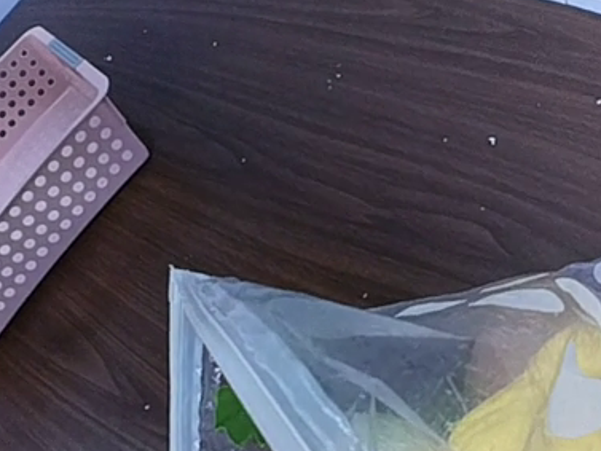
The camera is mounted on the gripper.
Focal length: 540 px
depth to the spot at pixel 80,3 = 65.1 centimetres.
depth reading for the spot at pixel 78,321 = 39.1 centimetres.
the spot at pixel 217,107 range from camera = 44.8 centimetres.
closer: the spot at pixel 169,266 or the spot at pixel 432,235 = The spot at pixel 432,235.
range to the spot at pixel 316,34 = 45.4 centimetres.
